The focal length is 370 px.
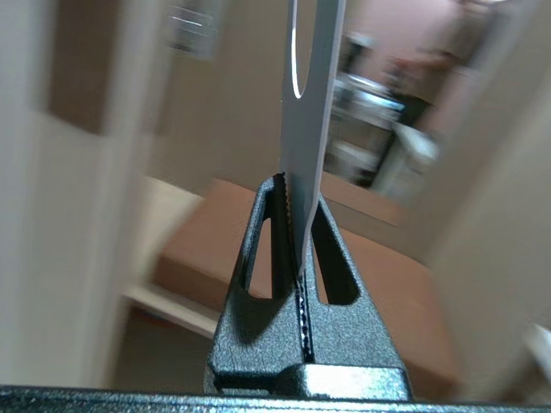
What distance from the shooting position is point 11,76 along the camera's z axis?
0.375 m

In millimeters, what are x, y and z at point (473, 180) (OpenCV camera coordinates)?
(543, -71, 1056)

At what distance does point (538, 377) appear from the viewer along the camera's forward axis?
661 mm

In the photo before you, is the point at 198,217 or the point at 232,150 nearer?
the point at 198,217

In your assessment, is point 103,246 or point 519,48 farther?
point 519,48

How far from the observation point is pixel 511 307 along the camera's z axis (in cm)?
76.6

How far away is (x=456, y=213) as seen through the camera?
1099 mm

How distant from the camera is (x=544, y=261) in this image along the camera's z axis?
735mm

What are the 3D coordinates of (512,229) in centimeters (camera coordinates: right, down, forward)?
(53.7, 5.2, 87.4)

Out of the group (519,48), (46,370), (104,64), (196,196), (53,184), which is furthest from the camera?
(196,196)

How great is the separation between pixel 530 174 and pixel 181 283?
2.761 feet

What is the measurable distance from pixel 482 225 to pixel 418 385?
45.1 cm

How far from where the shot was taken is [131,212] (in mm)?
431

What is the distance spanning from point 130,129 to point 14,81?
0.142 meters

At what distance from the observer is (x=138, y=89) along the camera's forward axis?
352 mm

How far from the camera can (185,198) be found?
3.747 ft

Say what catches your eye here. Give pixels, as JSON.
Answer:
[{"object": "sign", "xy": [310, 114]}]

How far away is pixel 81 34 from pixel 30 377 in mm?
545
